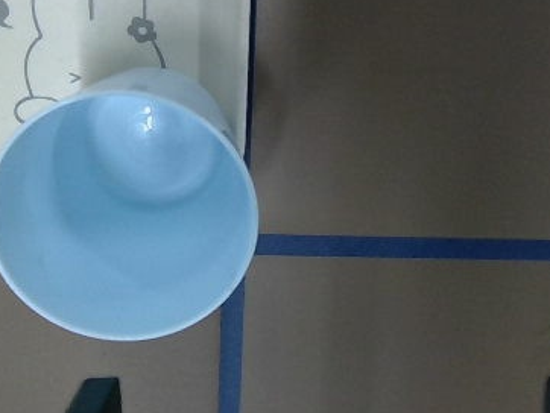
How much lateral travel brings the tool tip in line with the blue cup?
left: 0.077 metres
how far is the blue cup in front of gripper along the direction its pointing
about 0.116 metres
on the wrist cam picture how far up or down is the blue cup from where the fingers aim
up: 0.019 metres
